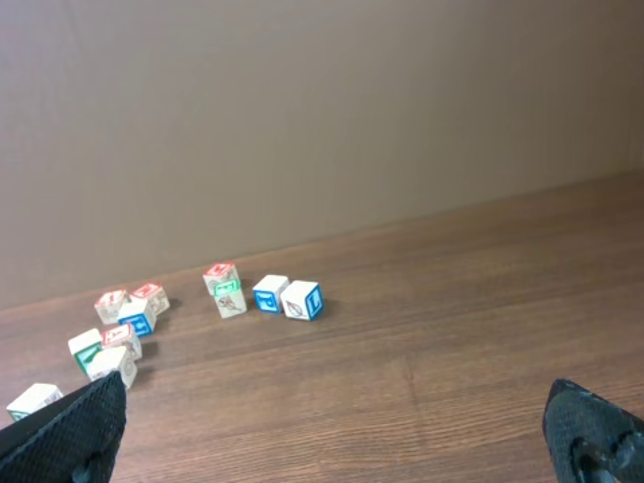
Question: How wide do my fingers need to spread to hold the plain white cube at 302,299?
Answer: From the image, the width of the plain white cube at 302,299 is estimated at 42 mm.

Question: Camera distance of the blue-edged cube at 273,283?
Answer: In camera coordinates, the blue-edged cube at 273,283 has a depth of 488 mm.

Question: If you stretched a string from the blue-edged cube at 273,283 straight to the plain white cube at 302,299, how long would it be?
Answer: A straight line from the blue-edged cube at 273,283 to the plain white cube at 302,299 would be 55 mm long.

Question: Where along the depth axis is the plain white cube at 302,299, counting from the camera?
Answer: The plain white cube at 302,299 has a depth from the camera of 449 mm.

